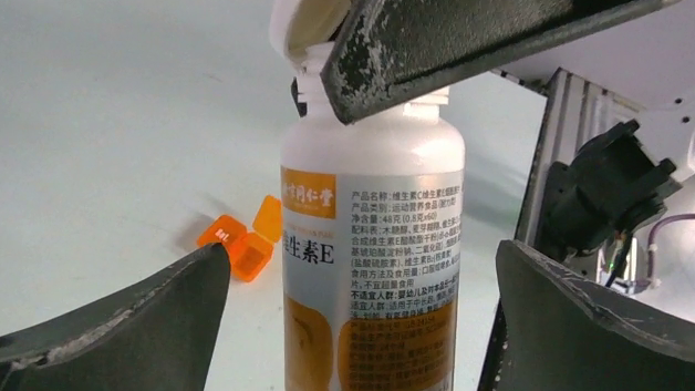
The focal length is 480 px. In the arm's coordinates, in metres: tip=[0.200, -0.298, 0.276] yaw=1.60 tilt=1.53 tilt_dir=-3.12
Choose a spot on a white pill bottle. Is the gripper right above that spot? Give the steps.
White pill bottle: pixel (374, 170)
Going straight down, the gripper lands at: (361, 253)
Gap right in the picture ≈ -0.006 m, after correcting for the viewing angle (in raw pixels, the point is right of the landing spot)
Gap up in the picture ≈ -0.005 m, after correcting for the viewing angle (in raw pixels, the point is above the landing spot)
Picture right, in the arm's axes = (cos(yaw), sin(yaw)) = (cos(1.60), sin(1.60)) = (-0.029, 1.000)
Picture up, in the arm's axes = (-sin(yaw), cos(yaw)) = (-1.000, -0.029)
Move = gap right * picture right + gap up * picture up = -0.006 * (-0.029, 1.000) + (-0.005) * (-1.000, -0.029) = (0.005, -0.006) m
Target = tip + move = (0.200, -0.298) + (0.005, -0.006) = (0.205, -0.304) m
Length of the move = sqrt(0.005^2 + (-0.006)^2) = 0.008 m
Lined up (within 0.02 m)? 0.008 < 0.02, so yes
